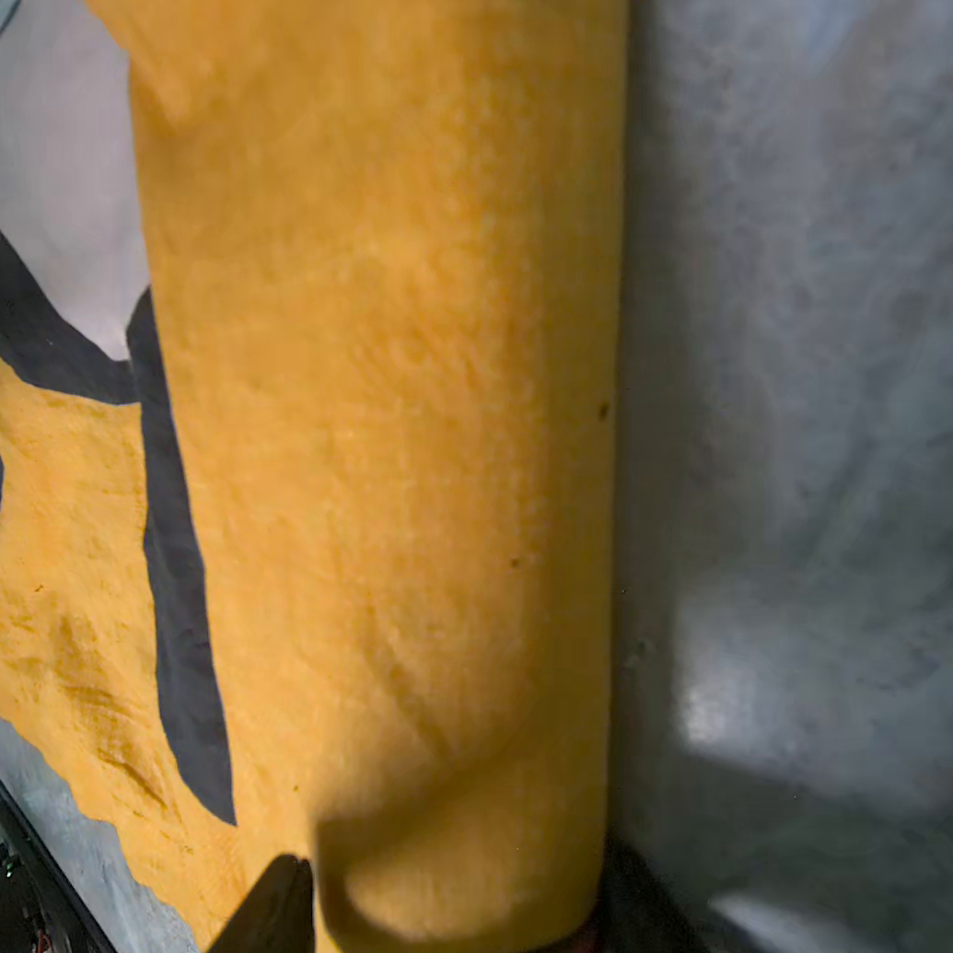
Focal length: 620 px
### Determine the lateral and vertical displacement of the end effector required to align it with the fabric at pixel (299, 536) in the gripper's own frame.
1 inch left; 2 inches up.

